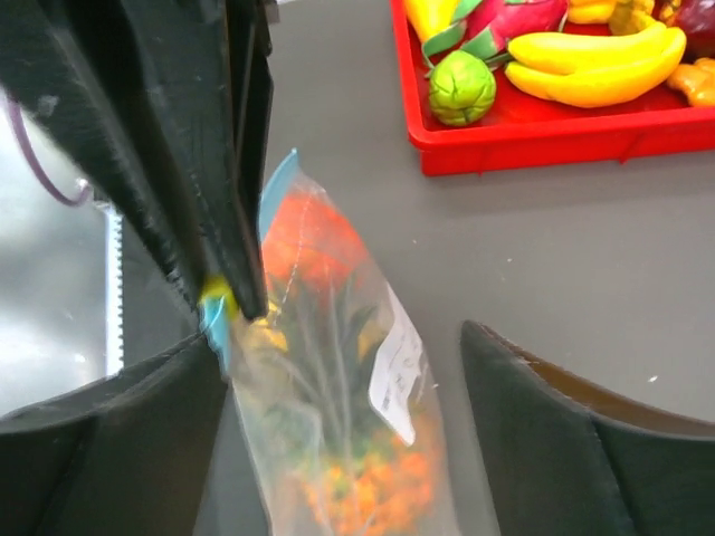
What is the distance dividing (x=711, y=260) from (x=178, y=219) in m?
0.48

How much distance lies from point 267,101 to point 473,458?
12.80 inches

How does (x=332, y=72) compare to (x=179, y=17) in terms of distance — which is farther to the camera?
(x=332, y=72)

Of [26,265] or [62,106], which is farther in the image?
[26,265]

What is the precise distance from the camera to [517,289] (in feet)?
1.34

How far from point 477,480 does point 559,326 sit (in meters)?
0.15

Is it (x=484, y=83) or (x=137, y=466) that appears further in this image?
(x=484, y=83)

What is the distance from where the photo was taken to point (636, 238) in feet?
1.38

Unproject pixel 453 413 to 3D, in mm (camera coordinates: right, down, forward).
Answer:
(81, 121, 371)

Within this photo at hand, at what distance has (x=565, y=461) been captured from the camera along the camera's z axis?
72 millimetres

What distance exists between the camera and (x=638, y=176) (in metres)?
0.45

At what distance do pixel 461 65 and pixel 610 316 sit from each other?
278 millimetres

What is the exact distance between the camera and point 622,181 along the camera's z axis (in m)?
0.45

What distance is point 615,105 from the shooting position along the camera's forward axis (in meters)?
0.47

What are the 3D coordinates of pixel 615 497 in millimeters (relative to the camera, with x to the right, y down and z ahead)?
(35, 31, 59)

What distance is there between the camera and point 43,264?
0.46 m

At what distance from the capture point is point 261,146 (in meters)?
0.14

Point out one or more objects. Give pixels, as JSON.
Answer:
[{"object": "bag", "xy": [346, 436]}]
